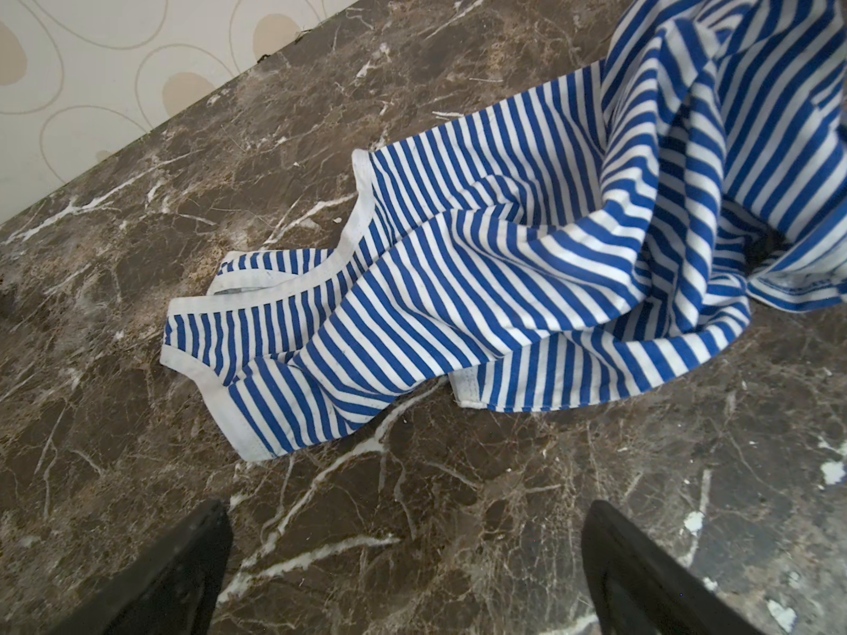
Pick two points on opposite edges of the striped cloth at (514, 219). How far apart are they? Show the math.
Physical size: about 18.5 cm
Endpoints: (471, 115), (592, 403)
Size in pixels = sqrt((592 - 471)^2 + (403 - 115)^2) = 312 px
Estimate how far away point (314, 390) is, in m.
0.210
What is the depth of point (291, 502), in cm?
20.4
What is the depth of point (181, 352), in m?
0.244
